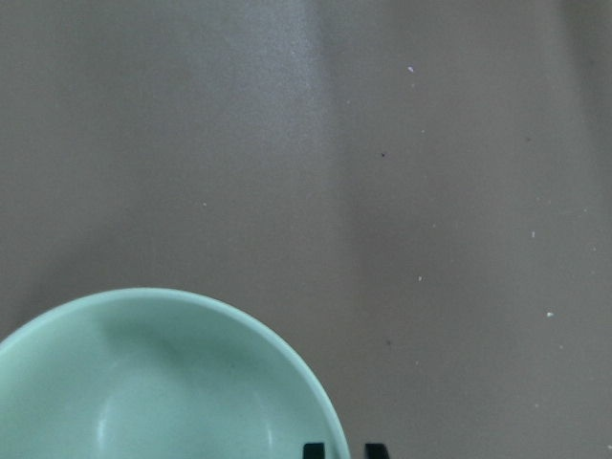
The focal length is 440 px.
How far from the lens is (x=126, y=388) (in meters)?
0.19

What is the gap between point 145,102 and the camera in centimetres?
20.7

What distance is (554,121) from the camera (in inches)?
8.30

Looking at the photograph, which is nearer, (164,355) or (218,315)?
(218,315)

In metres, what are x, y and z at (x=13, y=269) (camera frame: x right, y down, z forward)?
(-0.132, 0.018, 0.198)

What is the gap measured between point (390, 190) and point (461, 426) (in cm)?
11.0

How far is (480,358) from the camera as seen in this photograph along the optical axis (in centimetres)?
19.9

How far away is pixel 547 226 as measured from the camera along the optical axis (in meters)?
0.21

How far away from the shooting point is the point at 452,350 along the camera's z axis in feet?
0.65

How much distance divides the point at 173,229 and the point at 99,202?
0.118 feet

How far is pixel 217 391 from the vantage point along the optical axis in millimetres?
190

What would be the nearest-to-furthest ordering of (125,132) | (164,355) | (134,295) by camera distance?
(134,295) → (164,355) → (125,132)

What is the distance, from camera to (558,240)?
0.20m

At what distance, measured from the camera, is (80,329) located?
152 mm

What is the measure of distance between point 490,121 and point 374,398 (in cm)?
13.9

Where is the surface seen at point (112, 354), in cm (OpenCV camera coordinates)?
(-7.7, 5.0, 17.4)

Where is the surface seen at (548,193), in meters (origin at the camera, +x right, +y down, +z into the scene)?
(0.113, -0.016, 0.207)

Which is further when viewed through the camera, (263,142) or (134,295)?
(263,142)

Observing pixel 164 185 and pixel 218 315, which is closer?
pixel 218 315

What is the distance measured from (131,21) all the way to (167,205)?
0.298 feet

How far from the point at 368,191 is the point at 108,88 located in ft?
0.43

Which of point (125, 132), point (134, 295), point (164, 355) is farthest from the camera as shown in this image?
point (125, 132)

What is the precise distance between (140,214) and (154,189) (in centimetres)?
1.3
